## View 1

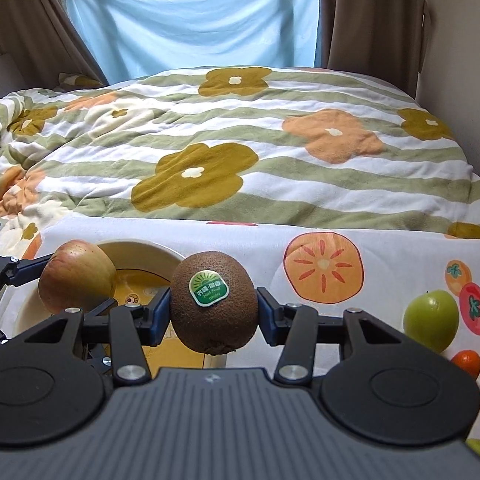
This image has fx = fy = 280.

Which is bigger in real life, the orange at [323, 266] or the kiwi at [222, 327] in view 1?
The orange.
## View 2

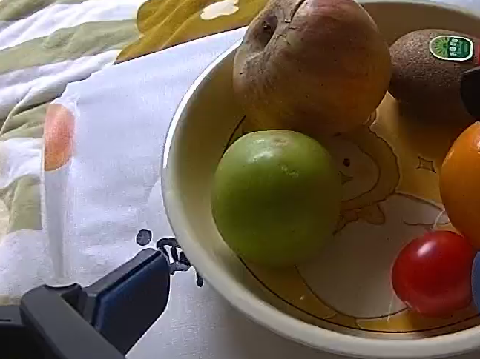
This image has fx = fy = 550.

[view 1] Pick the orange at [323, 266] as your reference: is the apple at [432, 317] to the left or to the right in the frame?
Right.
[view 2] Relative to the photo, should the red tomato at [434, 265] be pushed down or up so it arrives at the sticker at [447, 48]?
Up.
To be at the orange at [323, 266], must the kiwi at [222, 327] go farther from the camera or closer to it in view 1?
Farther.
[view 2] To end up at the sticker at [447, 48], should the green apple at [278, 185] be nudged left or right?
Right.
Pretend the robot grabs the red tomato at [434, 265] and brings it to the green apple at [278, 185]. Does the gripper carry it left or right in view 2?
Left.
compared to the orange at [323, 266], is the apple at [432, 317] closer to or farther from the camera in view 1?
Closer.
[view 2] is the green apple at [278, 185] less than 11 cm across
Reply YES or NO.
YES.
